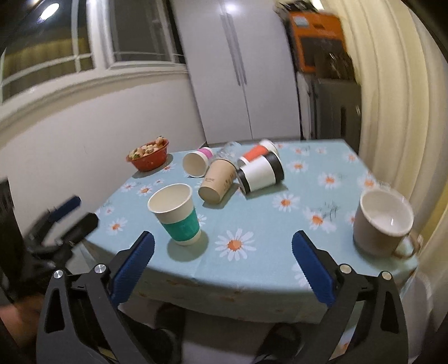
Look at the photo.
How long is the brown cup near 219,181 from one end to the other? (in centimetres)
Best guess, 10.5 cm.
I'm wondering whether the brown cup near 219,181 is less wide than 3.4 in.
Yes.
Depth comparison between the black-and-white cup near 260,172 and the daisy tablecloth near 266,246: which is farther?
the black-and-white cup
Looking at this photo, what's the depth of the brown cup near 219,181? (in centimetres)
Looks like 35.2 cm.
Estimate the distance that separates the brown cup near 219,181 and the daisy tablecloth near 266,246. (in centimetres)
About 16.4 cm.
